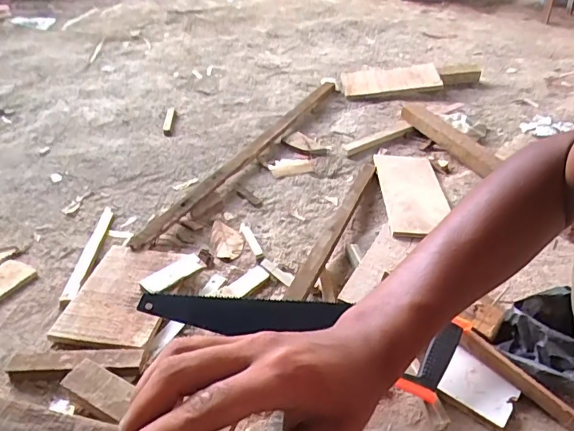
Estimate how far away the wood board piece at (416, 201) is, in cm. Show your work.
Edge pixels: (412, 156), (412, 237)
True size ≈ 17.4 cm
Size in the image = 237 - 156 = 81 px
Focal length ≈ 470 px
Distance = focal length * true size / size in the image = 470 * 17.4 / 81 = 101.0 cm
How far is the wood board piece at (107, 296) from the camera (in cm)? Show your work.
Edge pixels: (48, 338), (184, 255)
True size ≈ 25.9 cm
Size in the image = sqrt((184 - 48)^2 + (338 - 255)^2) = 159 px
Distance = focal length * true size / size in the image = 470 * 25.9 / 159 = 76.6 cm
